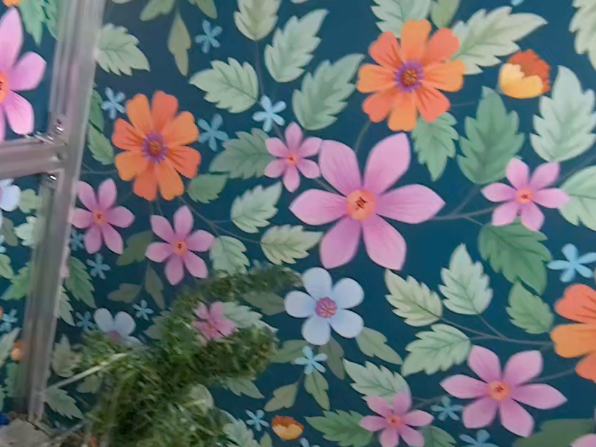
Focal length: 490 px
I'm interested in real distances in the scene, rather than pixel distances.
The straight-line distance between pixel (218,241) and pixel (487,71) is 0.306 metres.
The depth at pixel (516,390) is 0.561 metres.
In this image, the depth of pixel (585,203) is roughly 0.515 metres.
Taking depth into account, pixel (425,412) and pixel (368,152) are 0.284 metres apart.
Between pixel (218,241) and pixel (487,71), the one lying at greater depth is pixel (218,241).
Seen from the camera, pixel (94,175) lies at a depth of 0.610 metres.
